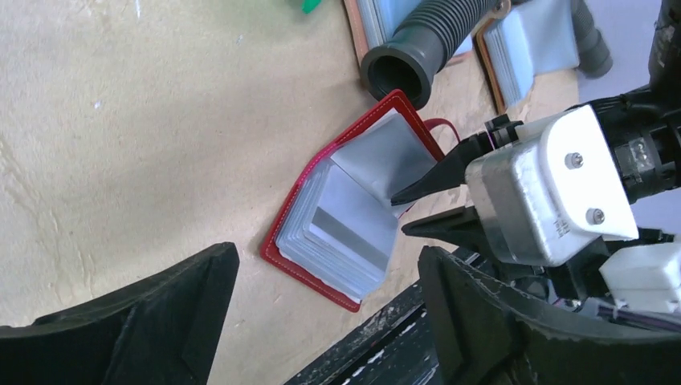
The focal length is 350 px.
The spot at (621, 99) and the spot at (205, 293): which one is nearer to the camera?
spot at (205, 293)
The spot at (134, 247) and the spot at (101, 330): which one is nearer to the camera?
spot at (101, 330)
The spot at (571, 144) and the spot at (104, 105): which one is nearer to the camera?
spot at (571, 144)
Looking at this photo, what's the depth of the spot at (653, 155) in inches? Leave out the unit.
6.4
